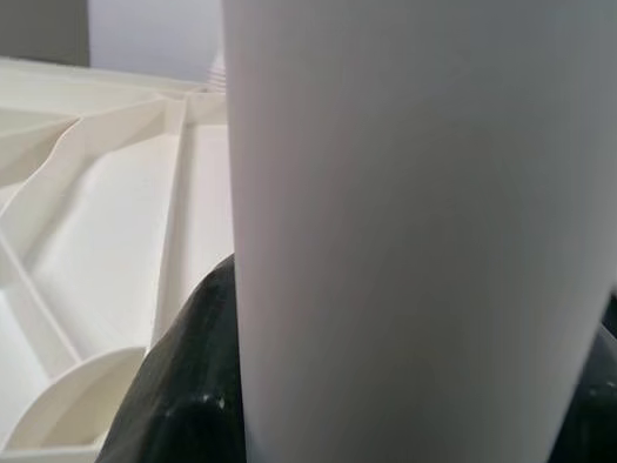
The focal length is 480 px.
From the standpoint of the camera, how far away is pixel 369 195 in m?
0.048

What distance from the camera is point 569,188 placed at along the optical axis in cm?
4.7

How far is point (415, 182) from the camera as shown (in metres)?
0.047

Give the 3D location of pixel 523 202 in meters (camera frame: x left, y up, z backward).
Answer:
(-0.022, 0.003, -0.047)

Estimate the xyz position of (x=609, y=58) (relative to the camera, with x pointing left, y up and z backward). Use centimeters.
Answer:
(-2.8, 1.6, -4.2)

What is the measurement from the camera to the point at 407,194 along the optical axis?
0.156ft

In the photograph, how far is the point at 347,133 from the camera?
0.046 metres

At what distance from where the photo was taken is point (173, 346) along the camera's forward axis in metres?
0.064

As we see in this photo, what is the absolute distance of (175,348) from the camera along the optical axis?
0.209 feet

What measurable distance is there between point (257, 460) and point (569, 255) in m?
0.044

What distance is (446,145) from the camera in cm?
4.5

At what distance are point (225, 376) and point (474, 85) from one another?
0.143ft

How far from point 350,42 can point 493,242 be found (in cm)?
2.5

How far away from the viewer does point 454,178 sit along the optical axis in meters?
0.046

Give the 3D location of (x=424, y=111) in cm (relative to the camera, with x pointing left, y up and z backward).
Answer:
(-1.1, 1.1, -4.4)

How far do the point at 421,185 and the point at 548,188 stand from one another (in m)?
0.013
